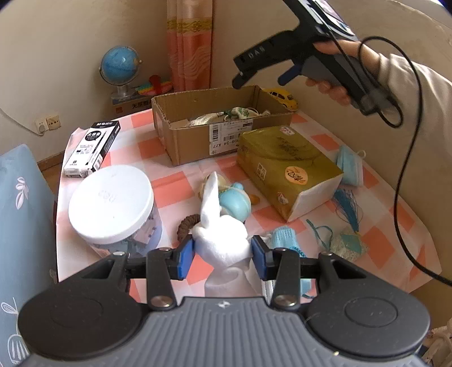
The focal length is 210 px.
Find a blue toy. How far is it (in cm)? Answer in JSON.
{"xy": [236, 202], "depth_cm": 23.2}
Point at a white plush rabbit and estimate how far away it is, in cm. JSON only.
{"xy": [222, 240], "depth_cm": 13.2}
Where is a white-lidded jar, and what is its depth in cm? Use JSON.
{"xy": [112, 200], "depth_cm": 19.2}
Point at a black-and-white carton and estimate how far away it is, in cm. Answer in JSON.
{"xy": [92, 148], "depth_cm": 32.6}
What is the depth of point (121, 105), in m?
0.907
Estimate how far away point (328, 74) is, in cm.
20.1
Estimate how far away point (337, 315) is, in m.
0.048
